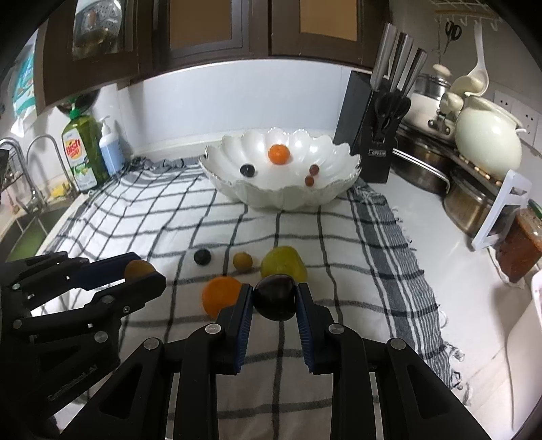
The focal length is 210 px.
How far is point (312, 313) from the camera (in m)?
0.090
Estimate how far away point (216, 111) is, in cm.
44.6
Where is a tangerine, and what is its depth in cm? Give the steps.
Location: (279, 154)
Edges: (267, 154), (291, 154)
Size in pixels = 291 − 267 = 24 px
Physical size ≈ 4.9 cm
Distance = focal length × physical size / size in pixels = 210 × 4.9 / 24 = 42.9 cm
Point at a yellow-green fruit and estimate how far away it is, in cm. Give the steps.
Location: (283, 263)
Edges: (261, 260), (305, 266)
Size in pixels = √((305 − 261)² + (266 − 260)²) = 44 px
Physical size ≈ 4.4 cm
Distance = focal length × physical size / size in pixels = 210 × 4.4 / 44 = 21.0 cm
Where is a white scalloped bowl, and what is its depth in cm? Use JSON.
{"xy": [324, 197], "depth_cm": 27.9}
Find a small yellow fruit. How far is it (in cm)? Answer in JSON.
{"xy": [243, 260], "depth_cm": 23.3}
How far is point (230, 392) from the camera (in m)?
0.139
